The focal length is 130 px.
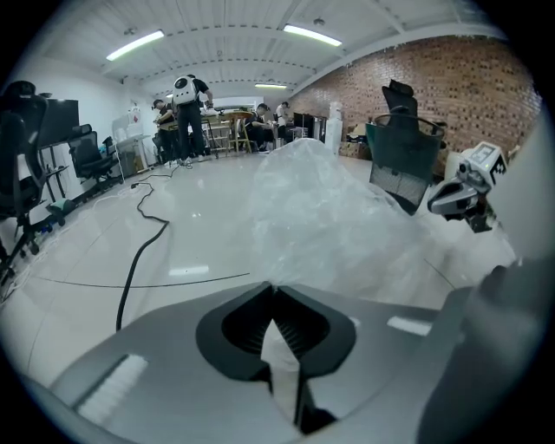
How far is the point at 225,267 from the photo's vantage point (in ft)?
0.609

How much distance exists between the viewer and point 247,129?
2.464 meters

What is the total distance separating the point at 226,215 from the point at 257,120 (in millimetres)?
2879

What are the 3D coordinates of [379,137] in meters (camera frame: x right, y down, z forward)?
(0.341, -0.268, 0.311)

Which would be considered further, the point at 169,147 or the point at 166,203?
the point at 169,147

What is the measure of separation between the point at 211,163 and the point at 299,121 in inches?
147.03

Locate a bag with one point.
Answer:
(322,216)

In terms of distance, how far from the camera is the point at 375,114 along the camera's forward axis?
5.898 ft

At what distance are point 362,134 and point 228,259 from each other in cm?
302.4

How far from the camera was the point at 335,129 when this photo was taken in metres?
2.577

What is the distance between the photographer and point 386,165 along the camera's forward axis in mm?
343

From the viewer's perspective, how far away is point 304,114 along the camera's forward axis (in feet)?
11.763

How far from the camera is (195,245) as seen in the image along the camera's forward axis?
224mm

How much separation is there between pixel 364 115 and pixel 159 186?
364.1 cm

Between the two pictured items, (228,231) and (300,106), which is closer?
(228,231)

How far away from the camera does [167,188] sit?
603 millimetres

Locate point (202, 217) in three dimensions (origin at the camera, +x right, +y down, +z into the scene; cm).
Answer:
(-18.4, -0.8, 31.6)

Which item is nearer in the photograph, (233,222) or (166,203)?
(233,222)
